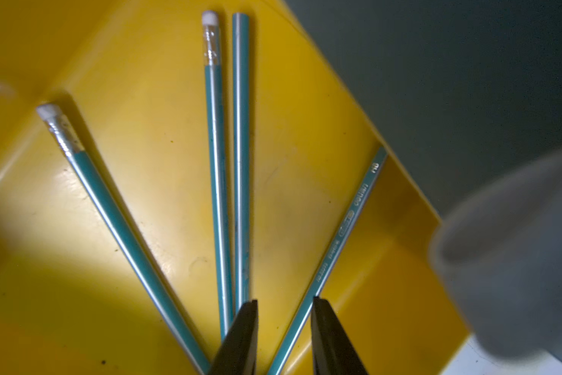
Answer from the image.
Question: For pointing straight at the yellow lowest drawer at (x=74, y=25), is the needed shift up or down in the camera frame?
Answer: up

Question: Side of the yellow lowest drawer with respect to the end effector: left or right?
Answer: left

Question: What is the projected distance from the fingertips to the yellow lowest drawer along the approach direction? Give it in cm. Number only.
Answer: 4.3

